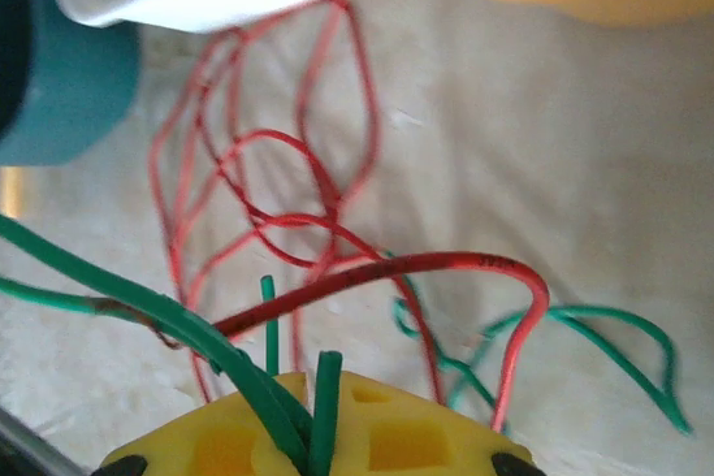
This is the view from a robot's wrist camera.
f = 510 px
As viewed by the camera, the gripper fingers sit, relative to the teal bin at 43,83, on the right.
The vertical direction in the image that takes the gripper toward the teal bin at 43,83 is up.
